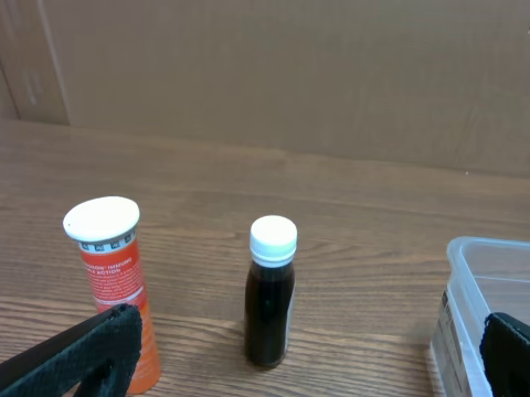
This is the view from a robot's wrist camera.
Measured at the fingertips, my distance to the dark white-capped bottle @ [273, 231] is 0.130 m.
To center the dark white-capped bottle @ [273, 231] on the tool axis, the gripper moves 0.023 m to the left and 0.043 m down.
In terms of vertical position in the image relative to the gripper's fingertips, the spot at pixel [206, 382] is further down.
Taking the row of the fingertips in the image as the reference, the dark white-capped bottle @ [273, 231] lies above it.
